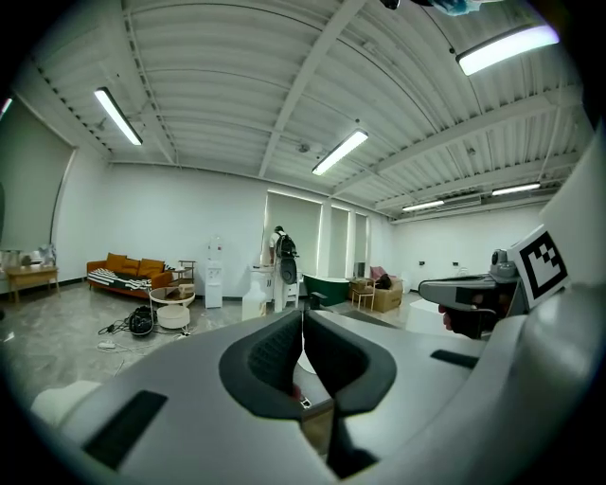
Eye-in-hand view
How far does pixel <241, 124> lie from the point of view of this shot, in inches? approximately 70.5 in
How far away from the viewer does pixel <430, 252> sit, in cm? approximately 418.7 cm
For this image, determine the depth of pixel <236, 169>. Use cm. approximately 297.9 cm
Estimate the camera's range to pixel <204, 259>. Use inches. approximately 111.3 in
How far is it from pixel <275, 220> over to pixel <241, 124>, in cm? approximately 225.5 cm
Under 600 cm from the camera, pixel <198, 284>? yes
